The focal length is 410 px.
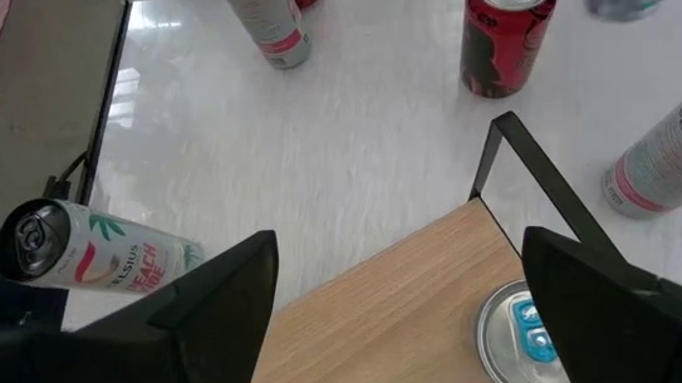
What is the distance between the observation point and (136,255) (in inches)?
12.05

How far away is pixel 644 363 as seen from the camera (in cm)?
6.7

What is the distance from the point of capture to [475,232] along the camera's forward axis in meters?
0.306

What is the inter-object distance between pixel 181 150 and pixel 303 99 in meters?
0.145

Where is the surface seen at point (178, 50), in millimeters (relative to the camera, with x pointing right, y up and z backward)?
(-196, 171, -500)

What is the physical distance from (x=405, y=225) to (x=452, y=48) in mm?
194

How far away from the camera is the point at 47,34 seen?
5.822 ft

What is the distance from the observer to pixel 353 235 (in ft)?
1.244

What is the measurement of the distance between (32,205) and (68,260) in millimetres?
50

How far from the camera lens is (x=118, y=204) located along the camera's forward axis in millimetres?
450

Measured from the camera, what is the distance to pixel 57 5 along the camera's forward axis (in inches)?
71.22

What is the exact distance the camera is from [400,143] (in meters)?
0.397

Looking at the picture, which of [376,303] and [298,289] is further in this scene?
[298,289]

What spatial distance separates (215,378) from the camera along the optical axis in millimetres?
70

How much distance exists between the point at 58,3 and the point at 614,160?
222.5cm

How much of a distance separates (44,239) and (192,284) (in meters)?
0.243

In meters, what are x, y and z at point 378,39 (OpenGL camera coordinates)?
(0.042, 0.166, -0.441)

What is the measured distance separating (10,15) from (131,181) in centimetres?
200.6

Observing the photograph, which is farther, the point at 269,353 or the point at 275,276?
the point at 269,353

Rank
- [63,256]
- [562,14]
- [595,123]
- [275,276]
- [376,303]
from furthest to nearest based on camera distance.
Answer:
[562,14], [595,123], [376,303], [63,256], [275,276]

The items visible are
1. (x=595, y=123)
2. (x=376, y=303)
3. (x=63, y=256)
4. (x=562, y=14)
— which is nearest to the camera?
(x=63, y=256)

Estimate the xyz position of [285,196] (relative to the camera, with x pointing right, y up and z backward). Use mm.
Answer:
(-54, -5, -408)
